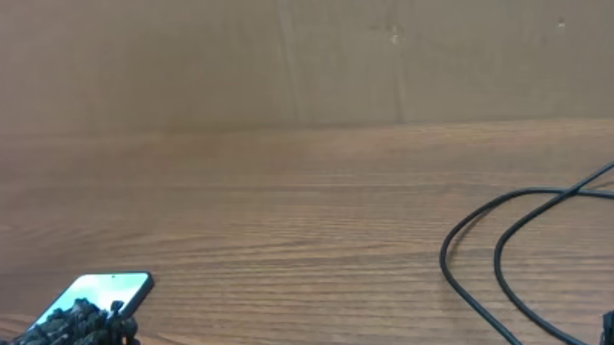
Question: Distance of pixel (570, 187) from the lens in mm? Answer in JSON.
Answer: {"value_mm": 435}

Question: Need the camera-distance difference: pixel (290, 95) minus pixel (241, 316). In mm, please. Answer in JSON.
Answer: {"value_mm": 304}

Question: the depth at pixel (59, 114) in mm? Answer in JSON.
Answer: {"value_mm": 876}

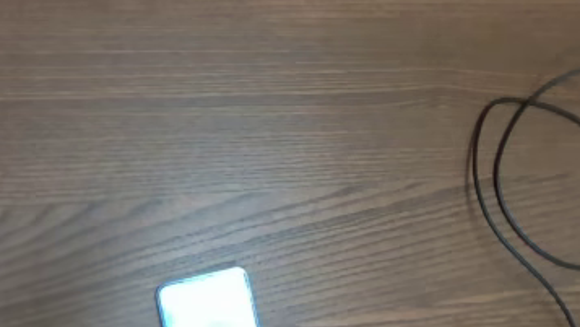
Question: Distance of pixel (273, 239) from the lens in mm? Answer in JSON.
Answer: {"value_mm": 468}

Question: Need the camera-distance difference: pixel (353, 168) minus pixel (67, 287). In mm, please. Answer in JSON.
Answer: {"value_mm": 104}

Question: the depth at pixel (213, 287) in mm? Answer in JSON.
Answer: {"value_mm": 433}

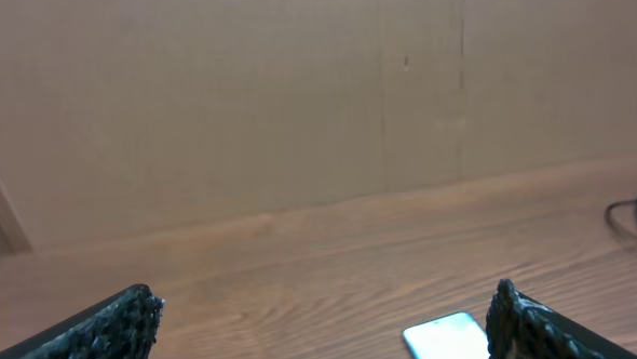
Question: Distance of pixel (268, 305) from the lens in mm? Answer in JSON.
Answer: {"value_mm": 436}

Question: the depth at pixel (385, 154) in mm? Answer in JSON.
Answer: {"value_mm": 645}

